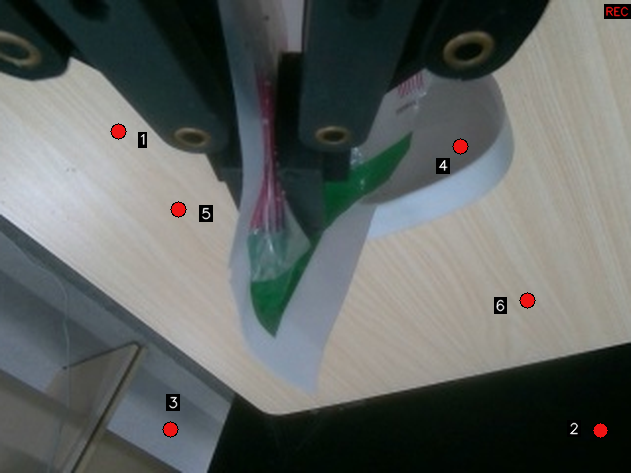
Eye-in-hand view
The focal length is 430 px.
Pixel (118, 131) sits 33.2 centimeters from the camera.
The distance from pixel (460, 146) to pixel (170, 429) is 248.2 centimeters.
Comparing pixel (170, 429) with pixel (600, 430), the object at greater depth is pixel (170, 429).
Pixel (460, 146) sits 11.8 centimeters from the camera.
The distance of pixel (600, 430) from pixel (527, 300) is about 47.3 centimeters.
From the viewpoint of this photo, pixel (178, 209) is 37.6 centimeters away.
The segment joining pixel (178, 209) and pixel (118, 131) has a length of 7.9 centimeters.
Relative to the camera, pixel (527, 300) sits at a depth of 37.8 centimeters.
